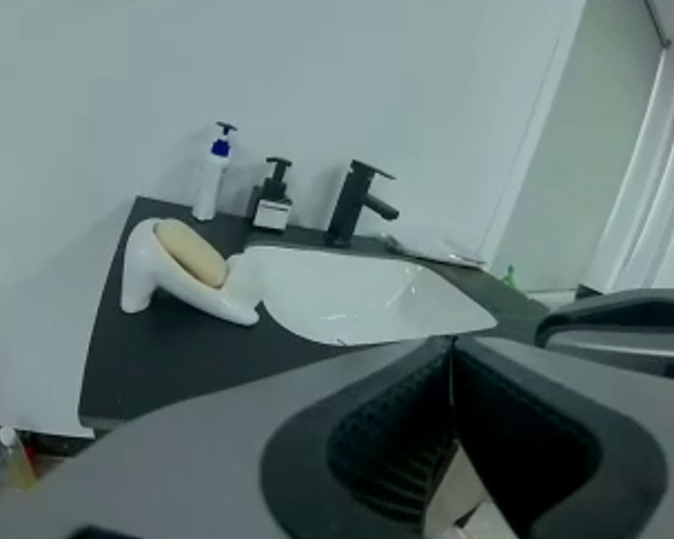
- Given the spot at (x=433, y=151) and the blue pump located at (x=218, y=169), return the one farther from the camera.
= spot at (x=433, y=151)
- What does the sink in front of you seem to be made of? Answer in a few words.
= Glossy white ceramic
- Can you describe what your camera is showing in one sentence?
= A gripper is in front of a dark bathroom counter with a white basin, a black faucet, two pump bottles and a white holder with a cream-coloured bar on it.
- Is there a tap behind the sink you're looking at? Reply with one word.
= Yes
